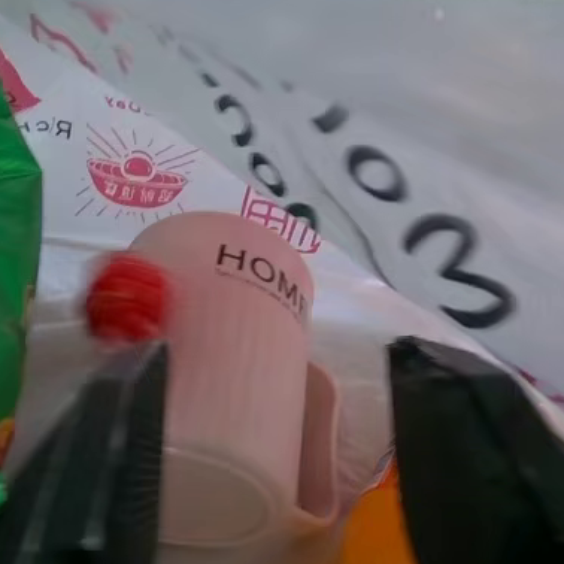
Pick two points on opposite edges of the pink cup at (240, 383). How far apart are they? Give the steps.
Real span: about 8.8 cm
Opposite edges: (223, 214), (256, 536)
Apparent span = sqrt((256 - 223)^2 + (536 - 214)^2) = 324 px
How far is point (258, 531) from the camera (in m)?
0.143
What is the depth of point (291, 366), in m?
0.154
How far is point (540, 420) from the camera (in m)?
0.073
